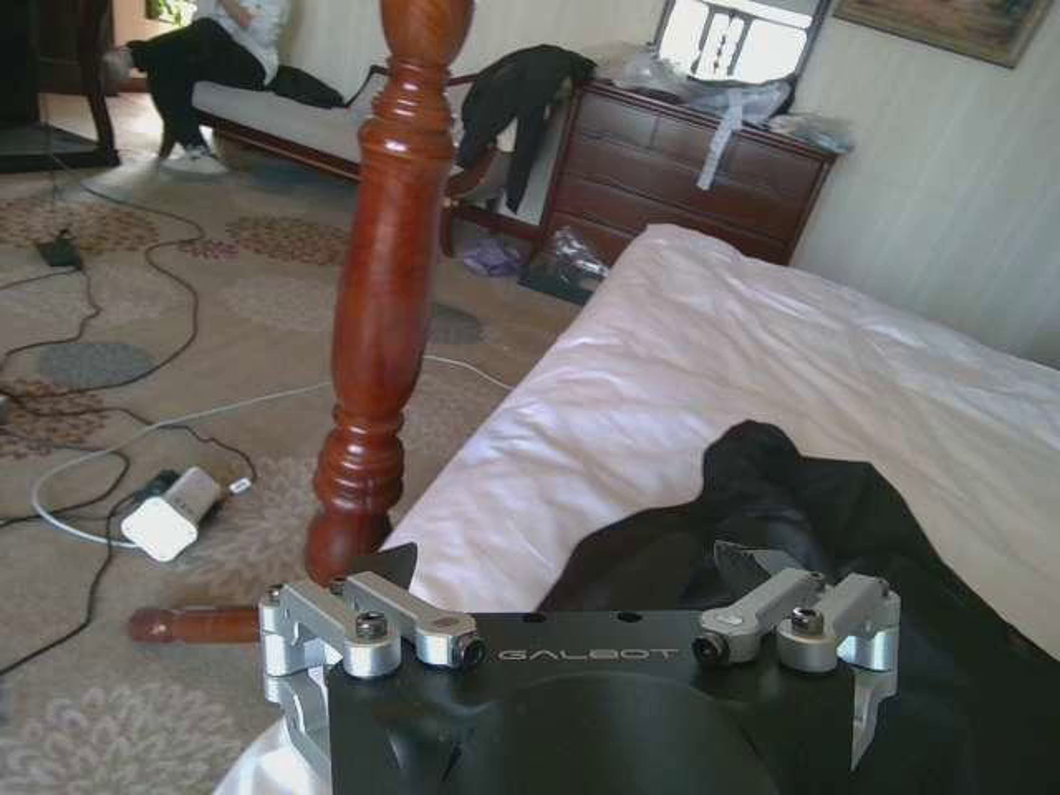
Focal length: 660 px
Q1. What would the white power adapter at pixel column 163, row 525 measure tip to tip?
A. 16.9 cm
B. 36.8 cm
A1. A

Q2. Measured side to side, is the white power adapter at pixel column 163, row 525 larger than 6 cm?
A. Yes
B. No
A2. A

